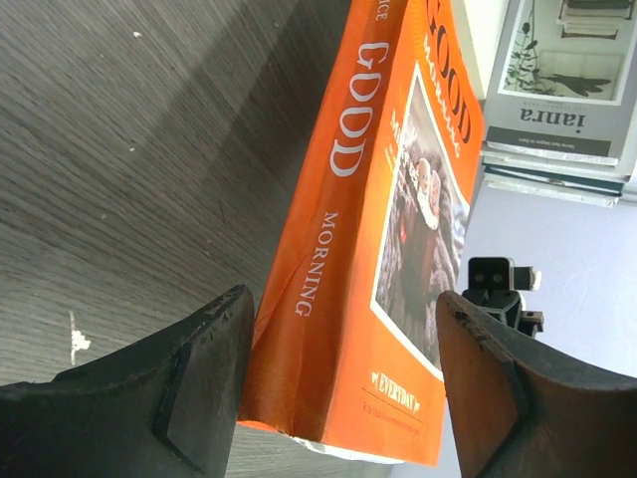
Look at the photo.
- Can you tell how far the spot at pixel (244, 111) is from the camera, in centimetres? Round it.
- approximately 24 cm
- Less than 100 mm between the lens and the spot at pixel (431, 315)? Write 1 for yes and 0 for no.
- 0
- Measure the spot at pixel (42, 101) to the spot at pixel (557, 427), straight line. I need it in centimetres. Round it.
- approximately 18 cm
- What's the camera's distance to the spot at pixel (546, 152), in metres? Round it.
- approximately 0.47 m
